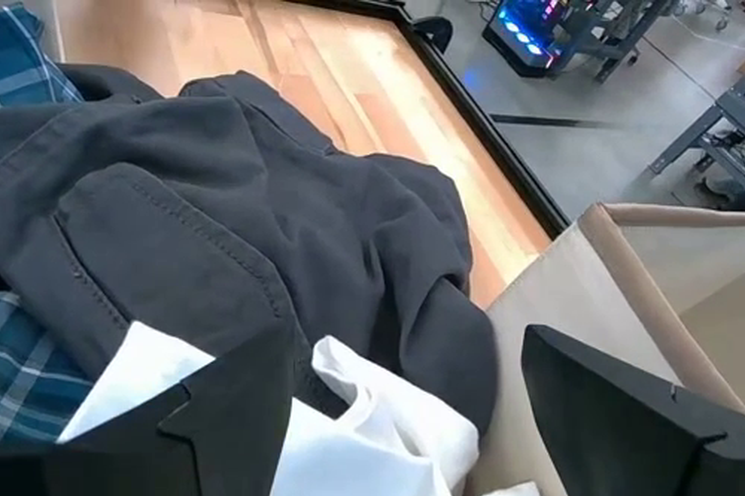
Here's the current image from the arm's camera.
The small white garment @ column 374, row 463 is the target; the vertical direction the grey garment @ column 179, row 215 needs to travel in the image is down.
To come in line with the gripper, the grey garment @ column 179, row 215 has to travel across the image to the right.
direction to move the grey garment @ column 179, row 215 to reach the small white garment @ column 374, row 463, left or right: right
